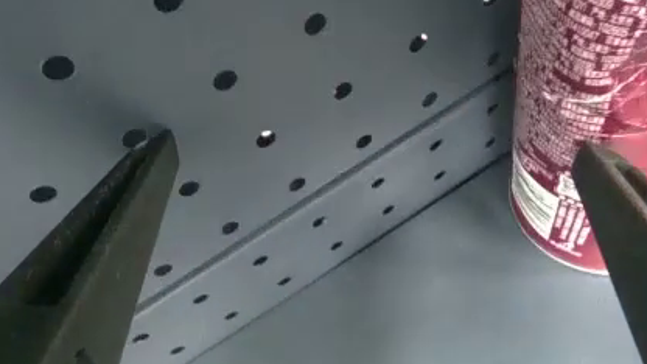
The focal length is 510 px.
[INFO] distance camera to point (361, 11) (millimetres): 126
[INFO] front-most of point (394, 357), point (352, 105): point (352, 105)
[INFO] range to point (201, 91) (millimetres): 120
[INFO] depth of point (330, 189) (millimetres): 175
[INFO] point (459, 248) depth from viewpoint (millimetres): 208
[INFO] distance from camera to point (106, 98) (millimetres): 110
